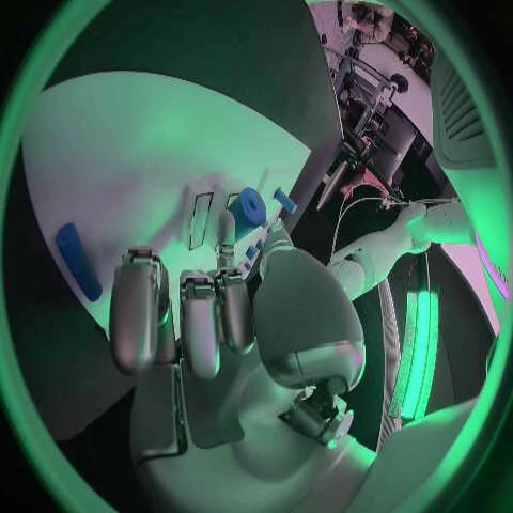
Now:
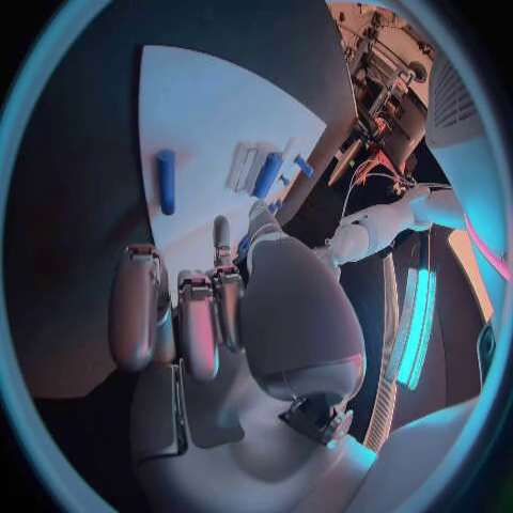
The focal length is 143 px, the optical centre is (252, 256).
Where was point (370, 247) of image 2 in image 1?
[366, 282]
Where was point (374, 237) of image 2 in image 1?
[370, 271]
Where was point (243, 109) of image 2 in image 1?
[180, 139]
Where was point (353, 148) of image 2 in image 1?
[339, 170]
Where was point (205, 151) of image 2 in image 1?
[131, 209]
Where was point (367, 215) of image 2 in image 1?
[360, 247]
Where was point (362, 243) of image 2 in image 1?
[358, 279]
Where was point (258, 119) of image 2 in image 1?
[209, 149]
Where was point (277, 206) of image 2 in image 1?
[257, 249]
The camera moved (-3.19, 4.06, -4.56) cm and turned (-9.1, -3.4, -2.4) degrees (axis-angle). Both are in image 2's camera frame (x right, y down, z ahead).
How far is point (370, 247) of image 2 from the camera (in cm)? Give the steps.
Same point in image 1: (366, 282)
Lens distortion: too large to triangulate
Depth ~ 31.8 cm
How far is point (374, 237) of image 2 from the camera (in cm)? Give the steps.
Same point in image 1: (370, 271)
Lens distortion: too large to triangulate
Depth ~ 31.1 cm
